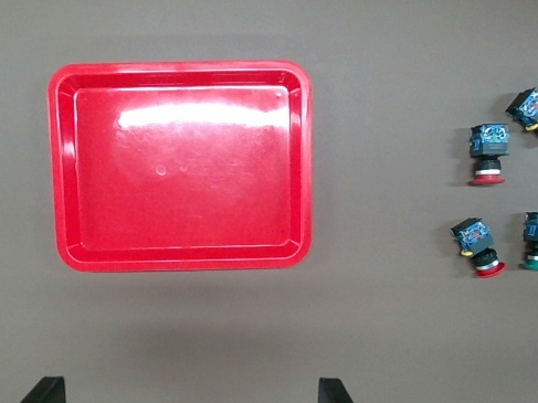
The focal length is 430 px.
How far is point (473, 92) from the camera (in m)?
0.58
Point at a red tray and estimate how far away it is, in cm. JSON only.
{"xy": [181, 167], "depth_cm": 58.5}
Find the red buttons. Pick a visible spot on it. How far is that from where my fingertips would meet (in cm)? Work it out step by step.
Where the fingertips would meet: pixel (193, 387), depth ≈ 16.4 cm
Red buttons: pixel (476, 246), depth ≈ 58.5 cm
Ahead = object depth - fingertip depth = 58.5 - 16.4 = 42.1 cm
Right of the fingertips ≈ 36.3 cm
Down from the fingertips ≈ -3.3 cm
Distance = √(ahead² + right² + down²) = √(42.1² + 36.3² + (-3.3)²) = 55.7 cm
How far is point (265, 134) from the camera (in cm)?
58.0
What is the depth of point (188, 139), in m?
0.58
